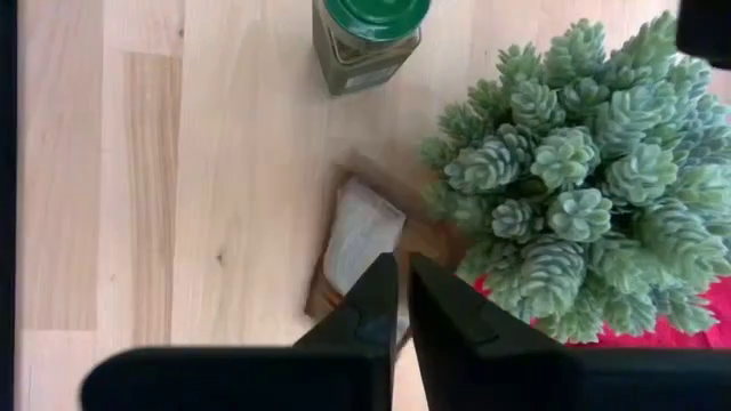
Depth to the point at (51, 284), please.
=> approx. 235 mm
distance from camera to the point at (424, 323)?
=> approx. 84 mm
Along the viewing direction, how far away is the point at (611, 45)?
=> approx. 265 mm
Find the depth of the point at (564, 301).
=> approx. 130 mm
Calculate the distance from the point at (611, 45) to the point at (191, 166).
=> approx. 306 mm
Quick one: depth of the point at (191, 166)?
=> approx. 237 mm
Is the point at (362, 297) or the point at (278, 204) the nearer one?
=> the point at (362, 297)
Not the pixel distance, the real one: how far is the point at (51, 284) from the point at (424, 323)?
=> approx. 264 mm
